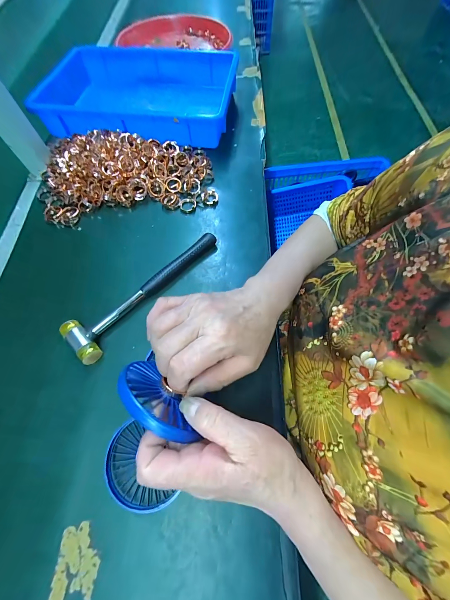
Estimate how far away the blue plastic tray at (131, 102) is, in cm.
50.0
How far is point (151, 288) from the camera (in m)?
0.334
